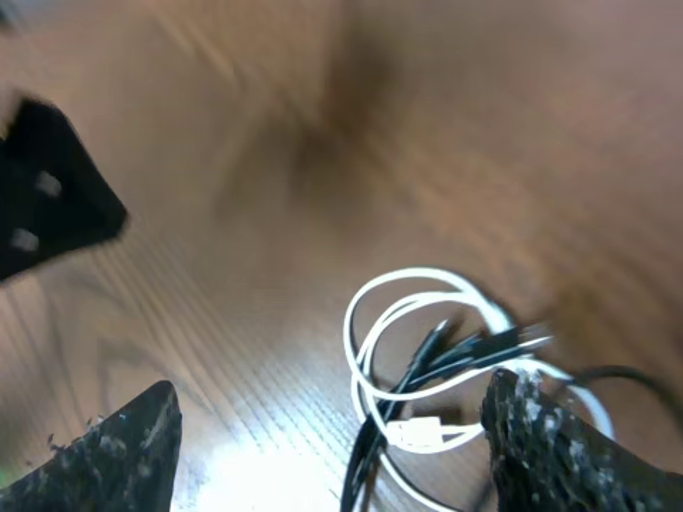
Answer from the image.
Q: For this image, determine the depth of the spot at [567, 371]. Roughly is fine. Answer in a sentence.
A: It's roughly 25 cm from the lens.
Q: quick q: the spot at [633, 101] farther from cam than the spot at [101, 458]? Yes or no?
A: Yes.
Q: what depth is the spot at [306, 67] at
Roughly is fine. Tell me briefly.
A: Looks like 35 cm.
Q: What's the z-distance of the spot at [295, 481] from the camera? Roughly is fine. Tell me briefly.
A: Estimated at 27 cm.
